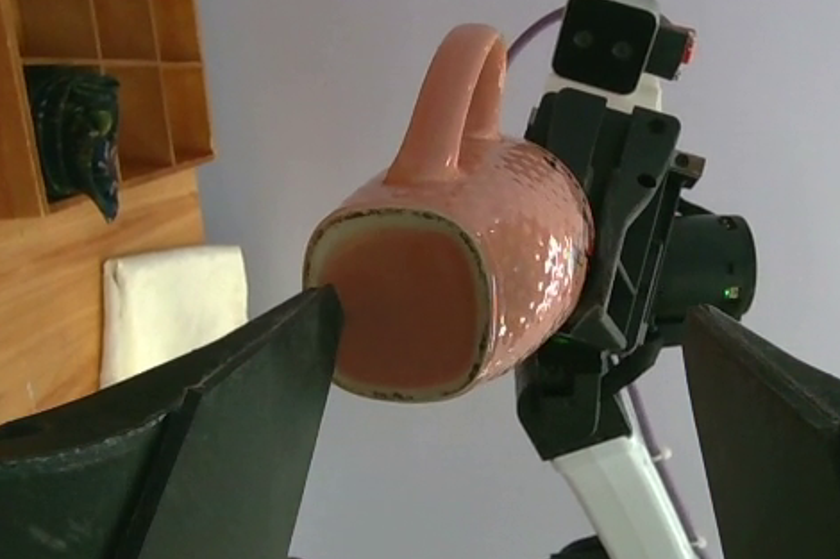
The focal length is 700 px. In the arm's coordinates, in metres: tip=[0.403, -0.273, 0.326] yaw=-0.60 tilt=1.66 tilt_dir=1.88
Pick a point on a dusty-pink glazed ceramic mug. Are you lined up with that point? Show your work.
Dusty-pink glazed ceramic mug: pixel (526, 233)
Going straight down, the gripper lands at: (506, 309)
Error right in the image ≈ -0.017 m (as if seen from straight overhead; perspective puts the point's pixel right of the landing spot)
Error up in the image ≈ 0.007 m
Image right, in the arm's axes = (cos(yaw), sin(yaw)) = (cos(-0.60), sin(-0.60)) = (0.825, -0.565)
Image up, in the arm's axes = (-sin(yaw), cos(yaw)) = (0.565, 0.825)
Move = error right × image right + error up × image up = -0.017 × (0.825, -0.565) + 0.007 × (0.565, 0.825) = (-0.010, 0.015) m
Goal = tip + move = (0.403, -0.273) + (-0.010, 0.015) = (0.393, -0.258) m
Length of the move = √((-0.010)² + 0.015²) = 0.018 m
Lined up (within 0.02 m)? 0.018 < 0.02, so yes
